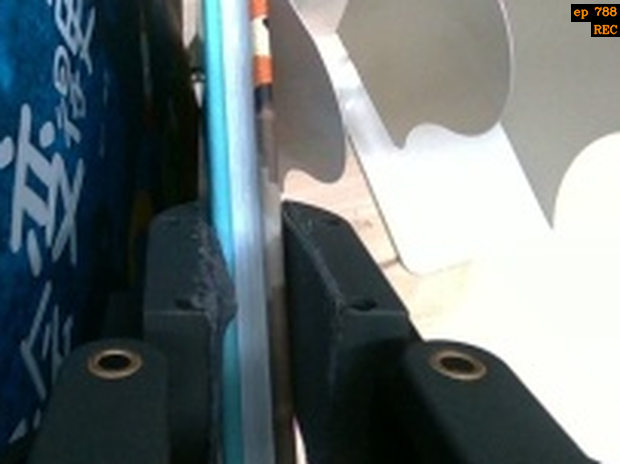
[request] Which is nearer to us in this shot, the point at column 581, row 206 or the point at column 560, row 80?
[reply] the point at column 560, row 80
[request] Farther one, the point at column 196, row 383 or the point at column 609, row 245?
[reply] the point at column 609, row 245
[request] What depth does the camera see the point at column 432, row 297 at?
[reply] 0.368 m
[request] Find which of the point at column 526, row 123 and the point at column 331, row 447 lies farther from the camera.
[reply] the point at column 526, row 123
